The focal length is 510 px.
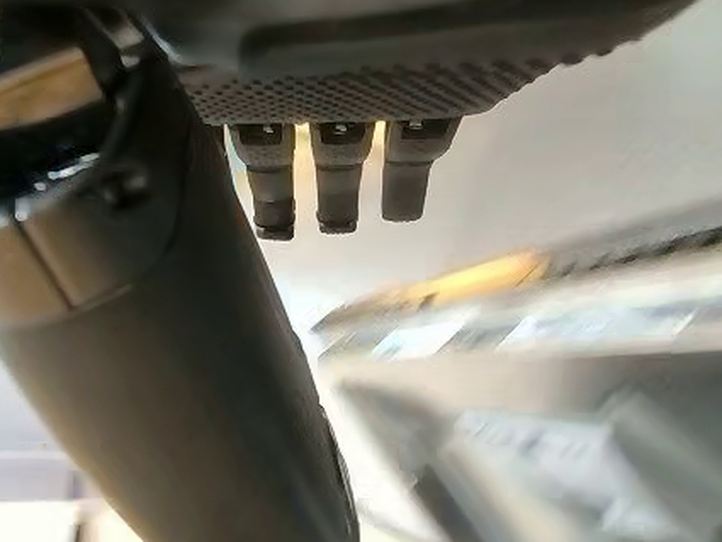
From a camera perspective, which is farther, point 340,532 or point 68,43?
point 340,532

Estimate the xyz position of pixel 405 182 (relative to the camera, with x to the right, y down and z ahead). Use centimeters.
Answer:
(1.3, -2.8, 16.9)

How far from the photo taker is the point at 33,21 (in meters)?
0.047

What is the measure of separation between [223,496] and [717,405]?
0.565ft

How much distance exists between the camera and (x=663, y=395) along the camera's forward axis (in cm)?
19.0

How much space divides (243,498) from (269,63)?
6.0 cm

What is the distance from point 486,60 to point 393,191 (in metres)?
0.105

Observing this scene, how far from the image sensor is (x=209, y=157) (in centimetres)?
6.3

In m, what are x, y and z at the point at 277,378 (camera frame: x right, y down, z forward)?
(-0.012, 0.016, 0.073)

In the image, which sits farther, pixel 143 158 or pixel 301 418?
pixel 301 418

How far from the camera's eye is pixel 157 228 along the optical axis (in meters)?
0.054

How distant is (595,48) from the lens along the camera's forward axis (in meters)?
0.067

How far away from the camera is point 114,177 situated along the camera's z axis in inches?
1.99

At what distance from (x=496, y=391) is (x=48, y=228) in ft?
0.737

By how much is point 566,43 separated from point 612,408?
17.6 cm

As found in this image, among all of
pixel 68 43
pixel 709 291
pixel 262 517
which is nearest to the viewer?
pixel 68 43

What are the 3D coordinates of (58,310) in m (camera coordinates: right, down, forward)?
(-0.034, 0.004, 0.053)

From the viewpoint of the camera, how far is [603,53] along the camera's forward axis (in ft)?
0.230

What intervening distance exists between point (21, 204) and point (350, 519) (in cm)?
8.2

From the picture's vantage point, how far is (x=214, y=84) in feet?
0.252

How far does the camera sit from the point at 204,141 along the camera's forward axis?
63 millimetres

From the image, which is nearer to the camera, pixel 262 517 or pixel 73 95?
pixel 73 95

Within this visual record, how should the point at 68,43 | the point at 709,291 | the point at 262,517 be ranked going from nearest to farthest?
the point at 68,43 → the point at 262,517 → the point at 709,291
